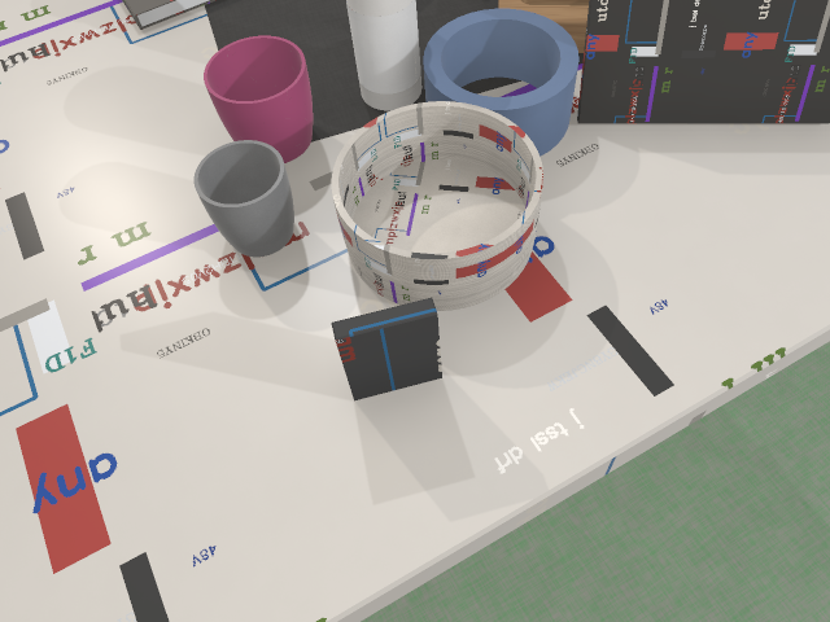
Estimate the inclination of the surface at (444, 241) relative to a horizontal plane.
0 degrees
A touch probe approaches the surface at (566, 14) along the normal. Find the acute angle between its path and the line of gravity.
1 degree
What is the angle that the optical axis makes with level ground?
57 degrees
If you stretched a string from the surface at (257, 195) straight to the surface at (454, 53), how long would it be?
16.4cm
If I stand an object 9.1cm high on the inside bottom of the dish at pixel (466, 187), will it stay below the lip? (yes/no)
no
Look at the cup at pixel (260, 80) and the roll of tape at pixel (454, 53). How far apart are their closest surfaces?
7.4cm
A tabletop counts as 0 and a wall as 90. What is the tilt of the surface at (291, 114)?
87 degrees
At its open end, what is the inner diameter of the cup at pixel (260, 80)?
6.0cm
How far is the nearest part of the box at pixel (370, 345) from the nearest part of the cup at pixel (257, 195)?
10.1cm
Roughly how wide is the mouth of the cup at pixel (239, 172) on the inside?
4.7cm
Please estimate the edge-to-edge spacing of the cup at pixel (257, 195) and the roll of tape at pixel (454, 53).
10.7cm
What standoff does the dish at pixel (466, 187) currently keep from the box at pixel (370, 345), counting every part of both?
3.3cm
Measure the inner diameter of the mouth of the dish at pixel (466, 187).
11.1cm
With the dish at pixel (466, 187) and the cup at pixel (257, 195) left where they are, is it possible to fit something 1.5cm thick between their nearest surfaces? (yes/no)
yes
